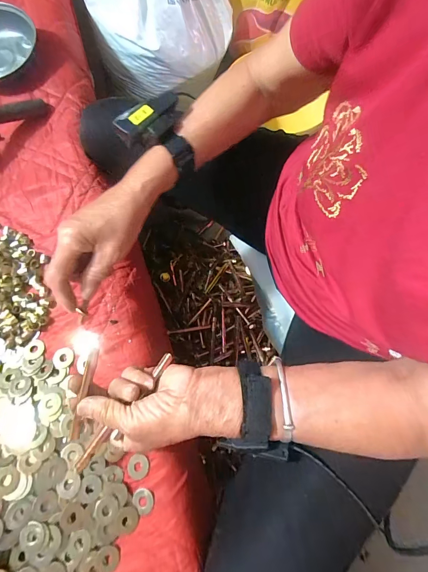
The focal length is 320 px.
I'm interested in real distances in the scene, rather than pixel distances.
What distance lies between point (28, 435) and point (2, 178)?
1.059 ft

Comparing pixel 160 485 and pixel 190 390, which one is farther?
pixel 160 485

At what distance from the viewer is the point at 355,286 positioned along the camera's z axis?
1.000 ft

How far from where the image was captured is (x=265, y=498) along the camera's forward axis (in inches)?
15.27

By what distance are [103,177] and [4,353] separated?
25.0cm

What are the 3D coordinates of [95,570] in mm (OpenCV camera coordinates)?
(-111, 247, 357)

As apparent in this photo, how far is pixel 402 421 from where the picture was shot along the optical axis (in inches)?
11.78

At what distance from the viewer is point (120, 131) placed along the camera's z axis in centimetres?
29.2

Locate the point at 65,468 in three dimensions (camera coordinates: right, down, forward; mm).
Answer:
(-147, 167, 358)

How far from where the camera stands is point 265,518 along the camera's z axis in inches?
14.95

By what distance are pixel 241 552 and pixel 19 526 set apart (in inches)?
8.17

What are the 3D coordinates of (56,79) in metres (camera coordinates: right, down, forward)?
(-0.253, -0.334, 0.438)

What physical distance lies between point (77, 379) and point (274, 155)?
1.530 ft

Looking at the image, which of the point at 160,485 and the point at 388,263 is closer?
the point at 388,263

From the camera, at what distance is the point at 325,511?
373 mm

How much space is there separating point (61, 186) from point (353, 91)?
1.223ft

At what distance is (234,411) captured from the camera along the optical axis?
0.314 m

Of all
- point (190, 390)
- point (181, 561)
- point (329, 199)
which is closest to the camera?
point (329, 199)

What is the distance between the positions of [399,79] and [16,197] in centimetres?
45.7

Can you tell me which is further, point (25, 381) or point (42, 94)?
point (42, 94)

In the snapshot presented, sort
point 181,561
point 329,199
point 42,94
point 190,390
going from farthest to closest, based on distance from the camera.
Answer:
1. point 42,94
2. point 181,561
3. point 190,390
4. point 329,199

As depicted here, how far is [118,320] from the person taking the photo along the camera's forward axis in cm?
39.5

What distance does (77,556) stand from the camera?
353mm
